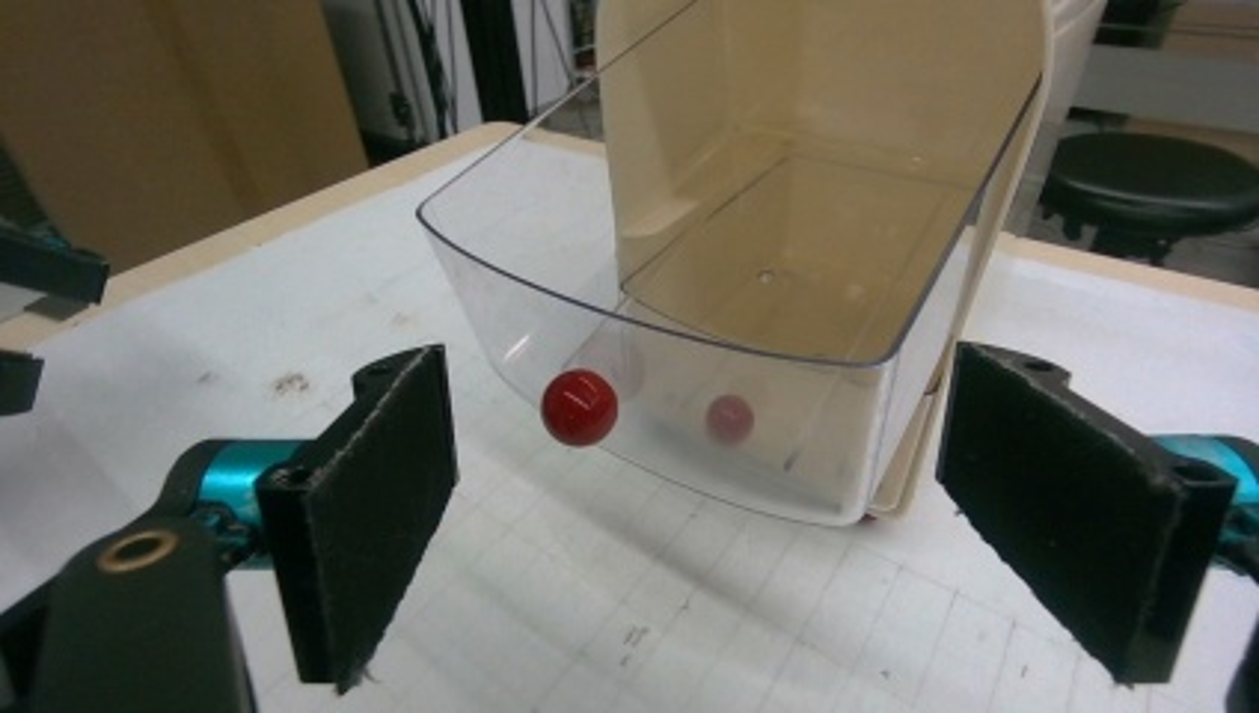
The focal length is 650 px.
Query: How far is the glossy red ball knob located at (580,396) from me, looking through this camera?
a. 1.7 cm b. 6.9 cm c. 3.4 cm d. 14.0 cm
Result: d
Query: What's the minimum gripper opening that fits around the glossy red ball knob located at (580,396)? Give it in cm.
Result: 1.6 cm.
